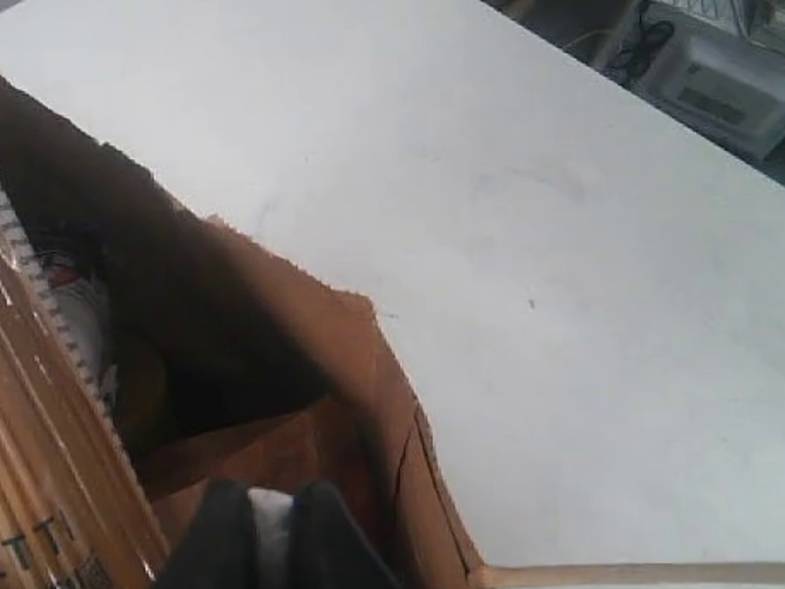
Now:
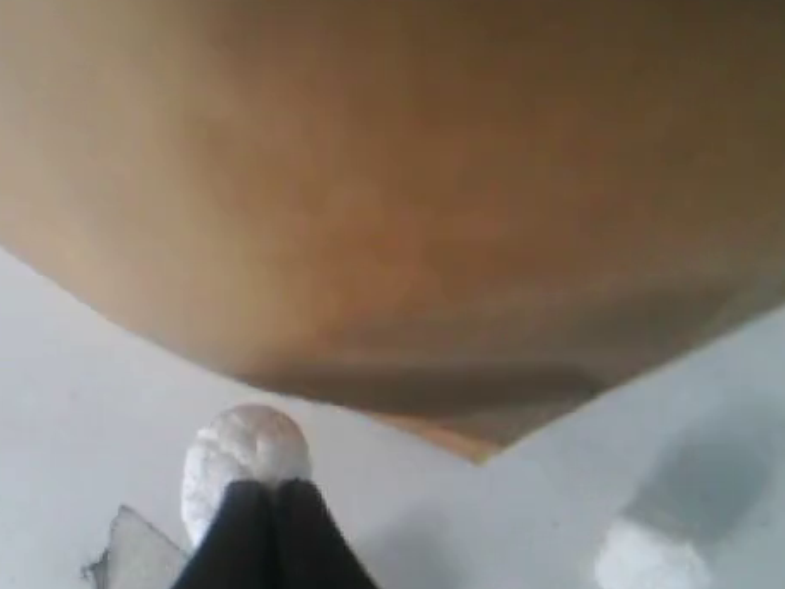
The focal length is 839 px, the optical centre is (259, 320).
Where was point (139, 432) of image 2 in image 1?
out of view
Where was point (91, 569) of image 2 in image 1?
out of view
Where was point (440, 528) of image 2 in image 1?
out of view
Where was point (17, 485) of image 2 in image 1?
out of view
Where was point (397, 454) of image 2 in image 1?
out of view
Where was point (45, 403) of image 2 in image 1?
out of view
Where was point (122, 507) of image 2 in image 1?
out of view
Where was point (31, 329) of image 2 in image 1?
out of view
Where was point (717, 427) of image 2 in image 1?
out of view
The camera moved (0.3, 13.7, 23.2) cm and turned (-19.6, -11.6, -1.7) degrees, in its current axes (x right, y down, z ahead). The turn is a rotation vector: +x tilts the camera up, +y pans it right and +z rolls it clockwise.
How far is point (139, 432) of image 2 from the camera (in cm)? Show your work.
Match in image 1: out of view, so can't triangulate
Estimated depth ≈ 17.5 cm
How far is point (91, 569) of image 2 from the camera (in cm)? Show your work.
Match in image 1: out of view, so can't triangulate
Estimated depth ≈ 16.9 cm
